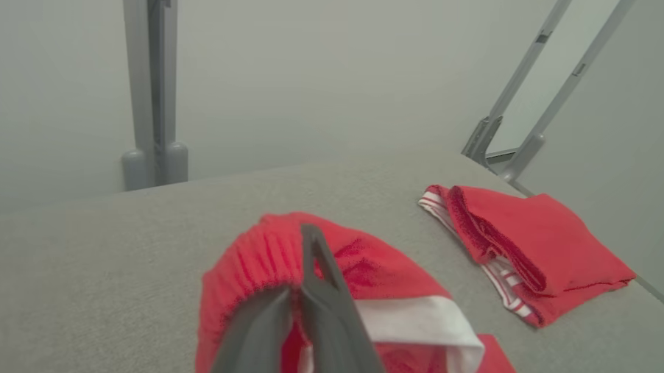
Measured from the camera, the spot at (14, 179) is 0.50m away.
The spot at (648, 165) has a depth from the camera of 0.92m.
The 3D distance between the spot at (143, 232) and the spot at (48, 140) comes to 0.34m.
